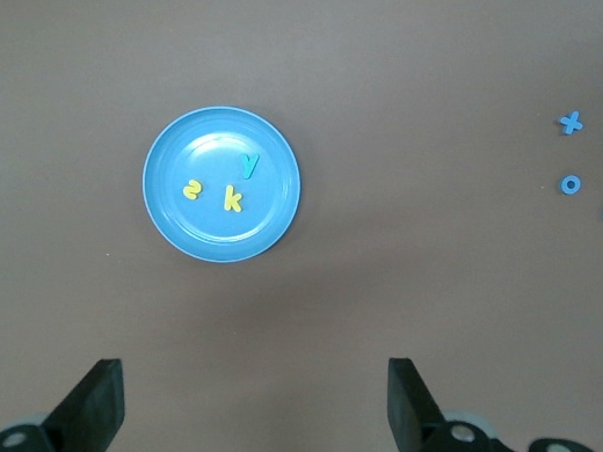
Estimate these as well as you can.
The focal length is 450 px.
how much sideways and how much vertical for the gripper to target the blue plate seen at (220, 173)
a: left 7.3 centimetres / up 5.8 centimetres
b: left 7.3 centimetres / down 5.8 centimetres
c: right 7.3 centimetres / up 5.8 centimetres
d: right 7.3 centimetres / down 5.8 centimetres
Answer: a
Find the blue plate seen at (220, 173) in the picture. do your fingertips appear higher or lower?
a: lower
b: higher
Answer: a
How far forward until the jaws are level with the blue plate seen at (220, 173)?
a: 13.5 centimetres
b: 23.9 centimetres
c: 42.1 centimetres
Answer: c
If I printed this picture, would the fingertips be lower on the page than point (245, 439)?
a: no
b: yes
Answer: a
